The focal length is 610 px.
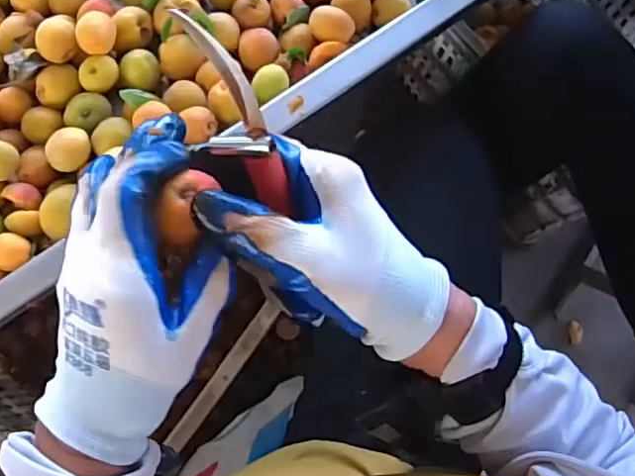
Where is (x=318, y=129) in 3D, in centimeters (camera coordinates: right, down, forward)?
(0.4, -16.5, 93.3)

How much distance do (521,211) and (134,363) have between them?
2.398 feet

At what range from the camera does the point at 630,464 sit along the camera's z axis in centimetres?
34.1

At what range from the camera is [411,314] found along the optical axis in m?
0.309

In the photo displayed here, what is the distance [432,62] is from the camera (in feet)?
2.713

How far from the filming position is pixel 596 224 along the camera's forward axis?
1.995 feet

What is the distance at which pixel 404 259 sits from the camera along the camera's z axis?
313mm

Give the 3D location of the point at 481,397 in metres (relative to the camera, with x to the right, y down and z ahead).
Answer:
(0.100, 0.090, 0.339)

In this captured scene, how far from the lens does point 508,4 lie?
0.992m

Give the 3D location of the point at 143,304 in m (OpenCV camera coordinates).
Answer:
(-0.076, 0.030, 0.260)

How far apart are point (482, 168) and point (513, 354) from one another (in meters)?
0.236

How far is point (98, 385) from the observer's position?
0.267m

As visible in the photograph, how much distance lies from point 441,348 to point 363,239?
0.271 feet

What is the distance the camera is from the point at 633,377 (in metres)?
0.906

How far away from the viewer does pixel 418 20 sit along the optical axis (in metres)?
0.490
